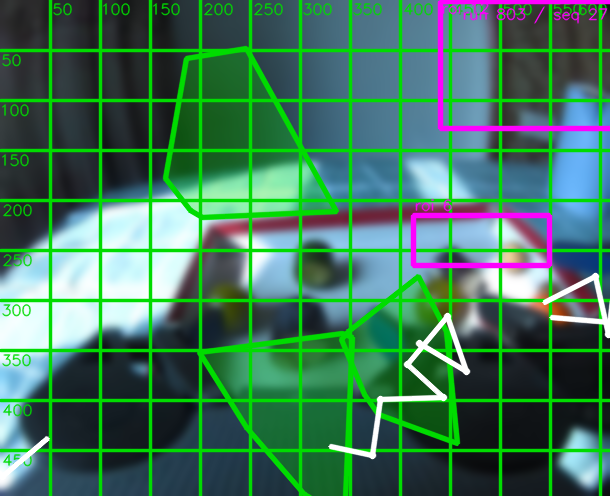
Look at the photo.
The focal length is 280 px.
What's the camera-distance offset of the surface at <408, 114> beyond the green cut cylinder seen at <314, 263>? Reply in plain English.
The distance from the camera to the surface at <408, 114> exceeds that to the green cut cylinder seen at <314, 263> by 0.71 metres.
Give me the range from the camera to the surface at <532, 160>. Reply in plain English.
Looking through the camera, the surface at <532, 160> is about 0.75 metres away.
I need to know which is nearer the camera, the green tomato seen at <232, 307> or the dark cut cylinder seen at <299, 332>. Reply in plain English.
Between the dark cut cylinder seen at <299, 332> and the green tomato seen at <232, 307>, the nearer to the camera turns out to be the dark cut cylinder.
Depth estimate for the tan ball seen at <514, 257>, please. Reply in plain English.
Along the camera's viewing axis, the tan ball seen at <514, 257> is 0.21 metres out.
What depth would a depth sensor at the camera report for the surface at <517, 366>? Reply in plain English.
Measured from the camera, the surface at <517, 366> is 0.06 metres away.
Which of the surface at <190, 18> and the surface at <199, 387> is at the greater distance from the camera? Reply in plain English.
Of the surface at <190, 18> and the surface at <199, 387>, the more remote from the camera is the surface at <190, 18>.
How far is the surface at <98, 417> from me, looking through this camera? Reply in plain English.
The camera is separated from the surface at <98, 417> by 0.04 metres.
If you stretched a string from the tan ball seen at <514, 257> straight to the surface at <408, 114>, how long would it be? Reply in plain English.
A straight line from the tan ball seen at <514, 257> to the surface at <408, 114> would be 0.89 metres long.
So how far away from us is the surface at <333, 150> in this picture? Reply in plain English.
The estimated depth of the surface at <333, 150> from the camera is 1.06 metres.
